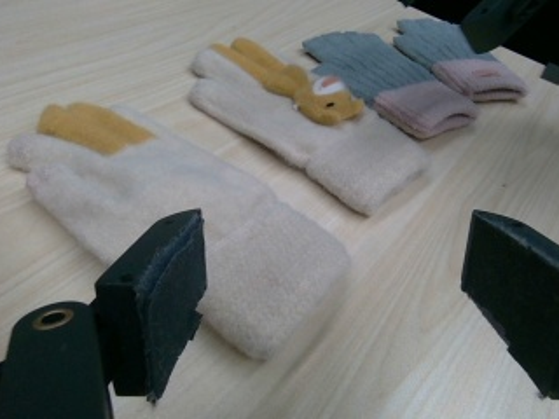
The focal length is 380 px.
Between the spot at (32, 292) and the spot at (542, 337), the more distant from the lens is the spot at (32, 292).
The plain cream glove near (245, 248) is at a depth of 17.8 centimeters.
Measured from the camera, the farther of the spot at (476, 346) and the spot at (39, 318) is the spot at (476, 346).
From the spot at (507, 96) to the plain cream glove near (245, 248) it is 30.3 centimeters.
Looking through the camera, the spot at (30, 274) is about 17.9 centimeters away.
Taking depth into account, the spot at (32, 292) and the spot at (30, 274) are 0.9 centimeters apart.
